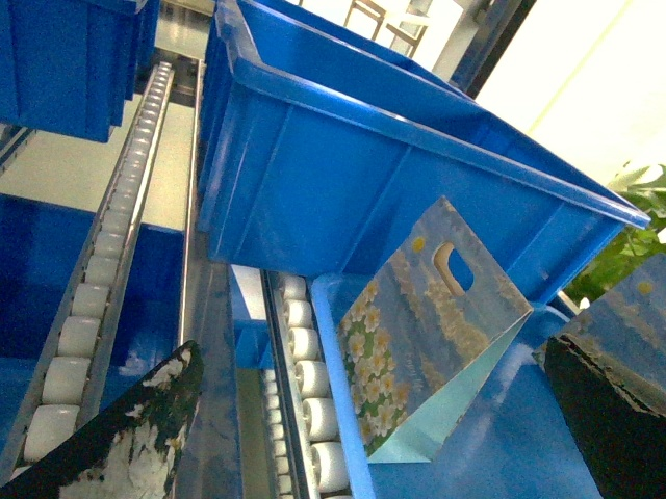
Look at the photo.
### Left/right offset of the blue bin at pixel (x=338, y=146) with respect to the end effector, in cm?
left: 1.1 centimeters

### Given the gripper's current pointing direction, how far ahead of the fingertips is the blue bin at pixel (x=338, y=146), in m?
0.242 meters

